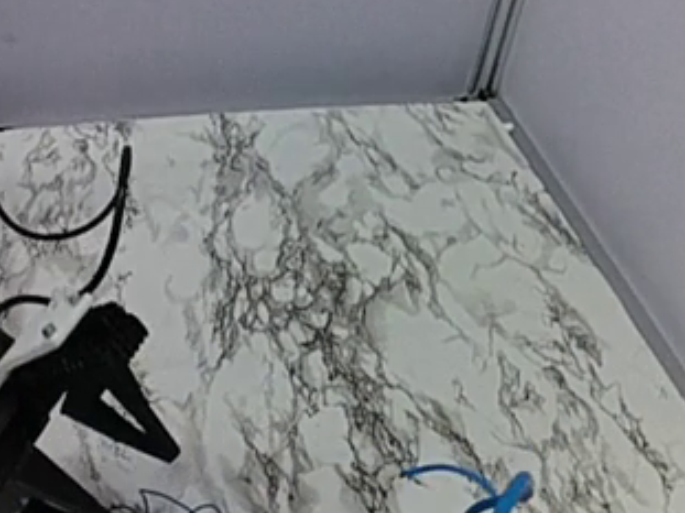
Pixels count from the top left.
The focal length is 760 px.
Depth to pixel x=87, y=18, please. No need to be exact. Answer: 84 centimetres or so.
In this photo, does pixel x=247, y=415 lie less than 80 centimetres from the point the shot was taken from? Reply YES or NO. Answer: YES.
Pixel x=470, y=419 and pixel x=245, y=157: how much farther off is the second one? No need to be exact. Answer: 21 centimetres behind.
Determine whether pixel x=109, y=126 is positioned at a distance of less than 50 centimetres from the camera. Reply YES or NO. Answer: NO.
Estimate the true distance between pixel x=470, y=419 and pixel x=245, y=1. No need to be exact. Answer: Close to 56 centimetres.
Depth to pixel x=344, y=115, please. No need to be exact. Answer: Its depth is about 93 centimetres.
Tell me the distance from the camera to pixel x=245, y=1. No need to be exact. Answer: Maybe 88 centimetres.
